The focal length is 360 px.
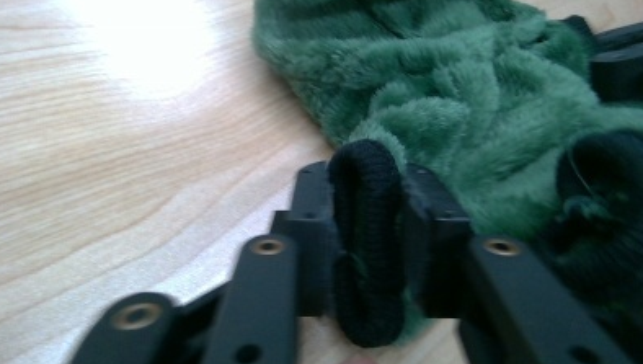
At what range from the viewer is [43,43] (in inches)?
5.05

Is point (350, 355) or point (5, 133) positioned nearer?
point (350, 355)

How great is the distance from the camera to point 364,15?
142mm

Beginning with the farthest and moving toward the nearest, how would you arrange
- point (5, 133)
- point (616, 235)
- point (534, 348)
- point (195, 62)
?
point (195, 62) > point (5, 133) > point (616, 235) > point (534, 348)

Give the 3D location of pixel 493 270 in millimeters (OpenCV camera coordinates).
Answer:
(30, 16, 61)

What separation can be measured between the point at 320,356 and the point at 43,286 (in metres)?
0.072

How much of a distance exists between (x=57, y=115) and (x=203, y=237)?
0.064 meters

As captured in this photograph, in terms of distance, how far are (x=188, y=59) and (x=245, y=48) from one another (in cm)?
2.4

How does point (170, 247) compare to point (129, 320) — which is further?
point (170, 247)

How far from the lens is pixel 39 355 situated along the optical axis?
81 millimetres

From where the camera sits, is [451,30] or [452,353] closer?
[452,353]

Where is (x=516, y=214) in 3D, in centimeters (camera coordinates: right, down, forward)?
(5.5, 0.9, 9.8)

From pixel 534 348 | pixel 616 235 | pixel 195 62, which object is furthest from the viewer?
pixel 195 62

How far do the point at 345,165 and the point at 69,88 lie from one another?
0.323 feet

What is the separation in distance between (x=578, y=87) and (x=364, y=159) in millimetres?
84

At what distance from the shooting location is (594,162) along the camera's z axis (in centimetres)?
9.1

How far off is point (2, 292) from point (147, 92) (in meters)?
0.073

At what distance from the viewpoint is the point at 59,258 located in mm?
93

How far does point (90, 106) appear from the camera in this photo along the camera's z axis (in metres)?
0.118

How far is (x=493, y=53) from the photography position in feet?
0.418

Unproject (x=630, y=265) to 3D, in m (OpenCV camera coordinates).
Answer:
(0.068, 0.018, 0.076)

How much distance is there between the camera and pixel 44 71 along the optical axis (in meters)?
0.122

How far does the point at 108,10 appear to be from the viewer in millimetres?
143
